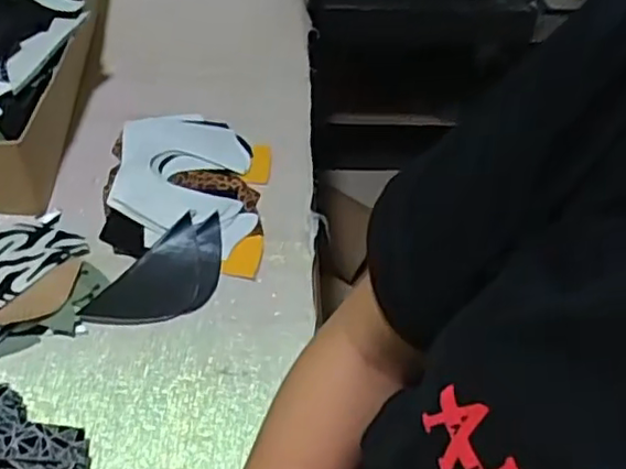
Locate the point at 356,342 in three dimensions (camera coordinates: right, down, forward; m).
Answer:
(0.023, 0.060, 0.388)

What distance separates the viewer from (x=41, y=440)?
1.704ft

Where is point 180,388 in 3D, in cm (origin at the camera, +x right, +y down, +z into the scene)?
(-11.5, 13.2, 59.3)

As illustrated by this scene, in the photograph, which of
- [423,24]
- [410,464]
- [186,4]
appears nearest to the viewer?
[410,464]

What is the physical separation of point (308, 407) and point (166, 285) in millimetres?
285

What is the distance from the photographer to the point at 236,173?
0.718 m

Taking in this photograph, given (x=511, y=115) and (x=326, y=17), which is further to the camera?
(x=326, y=17)

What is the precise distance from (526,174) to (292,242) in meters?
0.448

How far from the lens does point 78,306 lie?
2.021 feet

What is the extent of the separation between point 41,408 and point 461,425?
1.434ft

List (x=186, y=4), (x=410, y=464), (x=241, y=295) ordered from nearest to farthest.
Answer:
(x=410, y=464), (x=241, y=295), (x=186, y=4)

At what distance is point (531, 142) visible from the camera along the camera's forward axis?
242 mm

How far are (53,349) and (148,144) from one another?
0.764 ft

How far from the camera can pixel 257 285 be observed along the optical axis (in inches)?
25.70

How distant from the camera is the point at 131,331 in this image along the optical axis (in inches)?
24.24

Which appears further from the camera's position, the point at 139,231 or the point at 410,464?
the point at 139,231

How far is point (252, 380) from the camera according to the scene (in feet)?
1.970

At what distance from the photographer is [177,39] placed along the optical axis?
0.814 m

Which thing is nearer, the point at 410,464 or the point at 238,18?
the point at 410,464

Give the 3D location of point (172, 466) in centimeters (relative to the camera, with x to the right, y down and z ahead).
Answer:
(-11.4, 18.7, 55.7)

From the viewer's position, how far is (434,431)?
9.90 inches

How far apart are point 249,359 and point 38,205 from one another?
0.261 meters

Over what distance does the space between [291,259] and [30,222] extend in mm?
258
